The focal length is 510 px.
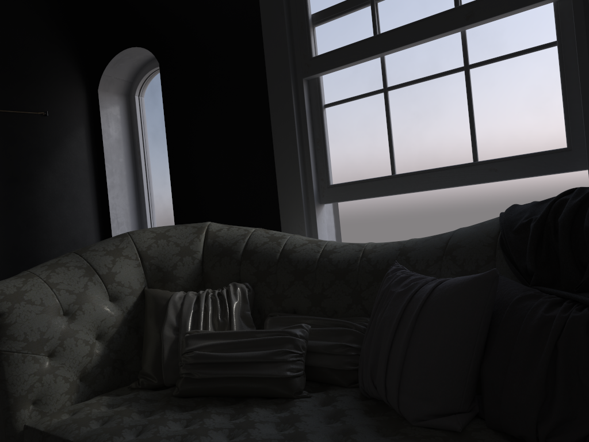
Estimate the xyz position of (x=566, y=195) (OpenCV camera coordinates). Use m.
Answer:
(0.89, -0.12, 1.67)

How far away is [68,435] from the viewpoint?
1.74 metres

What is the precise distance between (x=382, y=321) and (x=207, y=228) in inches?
49.1

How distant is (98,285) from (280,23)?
1.77 m

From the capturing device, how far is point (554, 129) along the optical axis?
7.23 feet

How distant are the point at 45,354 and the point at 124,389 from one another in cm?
35

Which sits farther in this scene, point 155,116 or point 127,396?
point 155,116

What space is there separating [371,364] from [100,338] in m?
1.26

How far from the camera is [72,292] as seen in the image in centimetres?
221

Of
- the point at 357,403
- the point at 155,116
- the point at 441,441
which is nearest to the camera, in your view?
the point at 441,441

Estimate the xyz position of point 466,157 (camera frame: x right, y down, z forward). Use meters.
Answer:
(0.82, -0.35, 2.45)

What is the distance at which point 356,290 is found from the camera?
209 cm

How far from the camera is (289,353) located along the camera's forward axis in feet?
6.07

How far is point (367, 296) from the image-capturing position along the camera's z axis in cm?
205

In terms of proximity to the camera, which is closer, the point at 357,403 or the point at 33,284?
the point at 357,403

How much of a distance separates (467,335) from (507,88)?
136cm

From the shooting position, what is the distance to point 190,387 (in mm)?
1903

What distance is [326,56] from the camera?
2.79m

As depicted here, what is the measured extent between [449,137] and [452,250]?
82cm

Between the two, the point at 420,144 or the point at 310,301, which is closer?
the point at 310,301

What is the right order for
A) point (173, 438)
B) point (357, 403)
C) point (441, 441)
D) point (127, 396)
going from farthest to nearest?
point (127, 396) → point (357, 403) → point (173, 438) → point (441, 441)

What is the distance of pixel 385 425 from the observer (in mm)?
1509

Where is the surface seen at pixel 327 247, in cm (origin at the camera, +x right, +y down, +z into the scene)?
(15, 8, 232)
